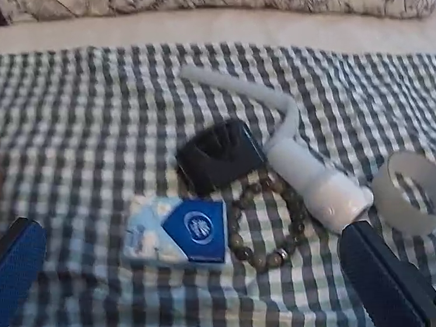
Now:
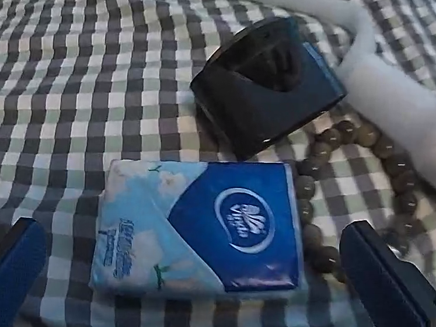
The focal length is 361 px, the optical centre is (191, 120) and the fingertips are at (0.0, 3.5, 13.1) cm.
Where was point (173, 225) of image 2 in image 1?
[164, 229]
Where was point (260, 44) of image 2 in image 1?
[216, 133]
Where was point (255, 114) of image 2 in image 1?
[209, 173]
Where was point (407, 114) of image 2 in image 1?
[302, 175]
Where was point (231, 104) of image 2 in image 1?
[196, 167]
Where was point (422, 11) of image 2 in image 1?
[343, 97]
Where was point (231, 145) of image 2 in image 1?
[195, 189]
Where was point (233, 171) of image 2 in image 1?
[195, 204]
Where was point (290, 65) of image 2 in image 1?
[233, 145]
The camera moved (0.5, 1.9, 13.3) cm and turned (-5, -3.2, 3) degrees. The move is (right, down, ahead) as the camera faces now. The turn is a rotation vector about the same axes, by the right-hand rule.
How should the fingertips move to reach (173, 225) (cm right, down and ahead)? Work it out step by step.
Match in image 1: (164, 229)
Lens distortion: too large to triangulate
Depth by eye ≈ 12.2 cm
Right of the camera ≈ -0.6 cm
Down from the camera ≈ 3.7 cm
Offset = (right, down, depth) - fingertips = (-0.6, 3.7, 12.2) - (0.0, 3.5, 13.1) = (-0.6, 0.2, -0.9) cm
Would the fingertips close on that exact spot? yes
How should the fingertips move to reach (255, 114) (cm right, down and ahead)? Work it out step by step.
Match in image 1: (209, 173)
Lens distortion: small
Without the rotation = (209, 173) rotated by (5, 3.2, -3) degrees = (231, 140)
Parallax in y = 140 - 114 = 26 px
Pixels from centre = 140 - 120 = 20 px
Depth = (focal length × move down - pixels from centre × move ahead) / parallax = (361 × 1.9 - 20 × 13.3) / 26 = (685.9 - 266) / 26 = 419.9 / 26 = 16.1 cm
Right of the camera = (x - centre x) × depth / focal length = (255 - 191) × 16.1 / 361 = 2.9 cm
Down from the camera = (y - centre y) × depth / focal length = (114 - 120) × 16.1 / 361 = -0.3 cm
Offset = (right, down, depth) - fingertips = (2.9, -0.3, 16.1) - (0.0, 3.5, 13.1) = (2.9, -3.8, 3.0) cm
Would the fingertips close on that exact spot? no
